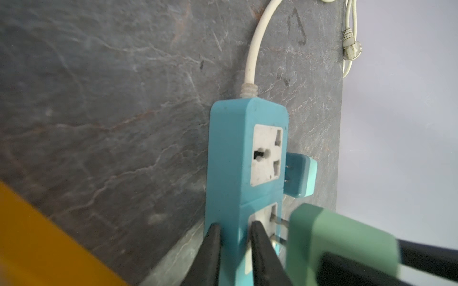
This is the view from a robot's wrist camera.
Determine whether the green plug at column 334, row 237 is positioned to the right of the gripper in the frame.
yes
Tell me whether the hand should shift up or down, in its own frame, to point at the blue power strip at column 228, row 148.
Up.
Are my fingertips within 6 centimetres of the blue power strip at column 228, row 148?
yes
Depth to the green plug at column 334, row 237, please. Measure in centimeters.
Around 7.7 centimetres.
